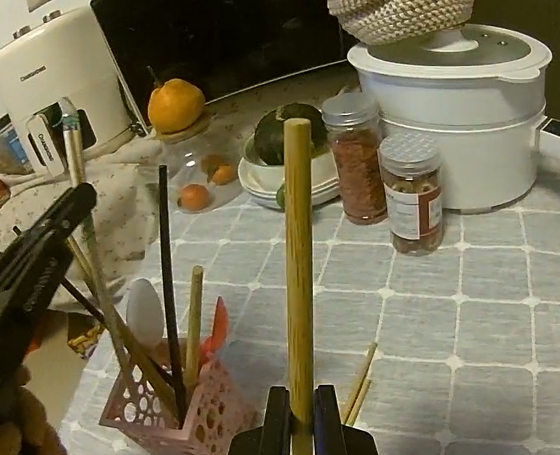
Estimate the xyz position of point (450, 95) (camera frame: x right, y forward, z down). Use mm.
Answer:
(155, 332, -129)

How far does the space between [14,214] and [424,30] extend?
0.75 meters

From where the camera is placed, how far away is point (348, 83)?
0.65 meters

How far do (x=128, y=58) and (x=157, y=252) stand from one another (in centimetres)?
30.1

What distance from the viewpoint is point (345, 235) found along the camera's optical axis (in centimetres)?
45.5

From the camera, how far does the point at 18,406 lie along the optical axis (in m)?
0.15

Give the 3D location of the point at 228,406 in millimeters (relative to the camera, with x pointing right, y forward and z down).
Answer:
(-40, 270, 131)

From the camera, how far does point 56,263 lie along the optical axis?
0.519 ft

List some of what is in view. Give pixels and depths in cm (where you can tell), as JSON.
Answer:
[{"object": "thick wooden chopstick", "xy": [298, 257]}, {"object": "white spoon", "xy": [144, 308], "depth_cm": 27.2}, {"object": "grey checked tablecloth", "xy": [494, 360], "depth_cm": 28.2}, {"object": "white pot", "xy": [462, 122], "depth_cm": 34.6}, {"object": "black chopstick", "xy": [168, 283]}, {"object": "pink perforated holder", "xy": [193, 418], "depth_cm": 21.6}]

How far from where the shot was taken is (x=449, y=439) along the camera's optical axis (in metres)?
0.24

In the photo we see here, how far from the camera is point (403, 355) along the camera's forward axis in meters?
0.32

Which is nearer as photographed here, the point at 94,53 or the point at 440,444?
the point at 440,444

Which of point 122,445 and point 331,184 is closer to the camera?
point 122,445

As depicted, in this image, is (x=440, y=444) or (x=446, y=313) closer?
(x=440, y=444)

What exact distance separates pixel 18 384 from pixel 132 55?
0.52 m

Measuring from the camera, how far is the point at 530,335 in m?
0.29

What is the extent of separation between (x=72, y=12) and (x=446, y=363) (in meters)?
0.75

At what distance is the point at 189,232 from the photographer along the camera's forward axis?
548 millimetres
